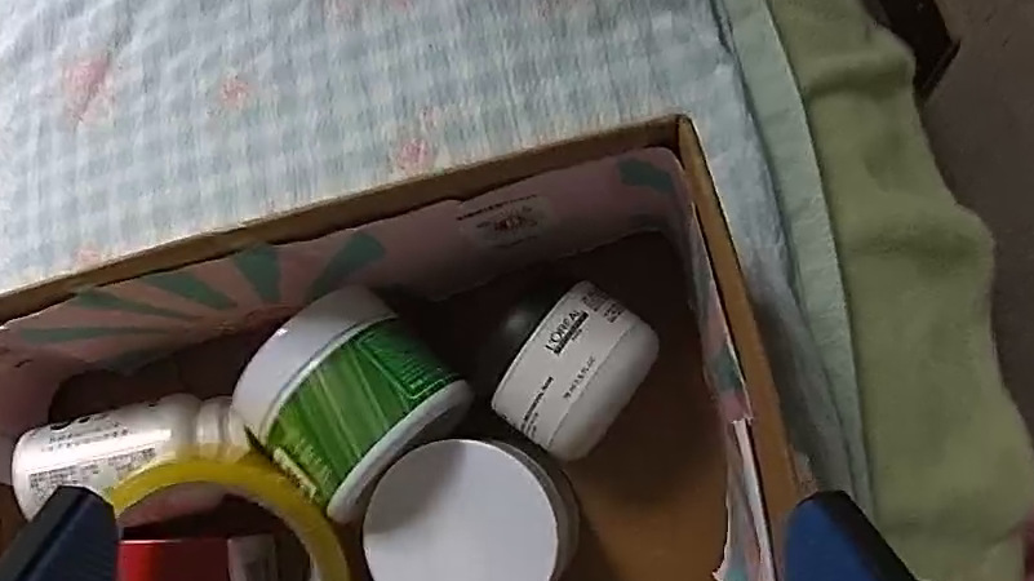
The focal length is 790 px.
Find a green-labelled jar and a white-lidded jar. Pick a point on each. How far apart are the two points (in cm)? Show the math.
Green-labelled jar: pixel (355, 393), depth ≈ 25.1 cm
White-lidded jar: pixel (462, 532), depth ≈ 25.0 cm
Gap across the image ≈ 5.8 cm
Depth gap = 25.1 - 25.0 = 0.1 cm
Distance = √(gap across the image² + depth gap²) = √(5.8² + 0.1²) = 5.8 cm
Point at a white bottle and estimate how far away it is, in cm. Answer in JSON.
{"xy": [109, 442], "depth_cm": 28.2}
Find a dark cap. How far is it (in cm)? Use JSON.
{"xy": [520, 326], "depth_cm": 25.1}
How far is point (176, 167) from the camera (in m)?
0.356
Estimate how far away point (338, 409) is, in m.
0.250
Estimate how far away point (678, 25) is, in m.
0.310
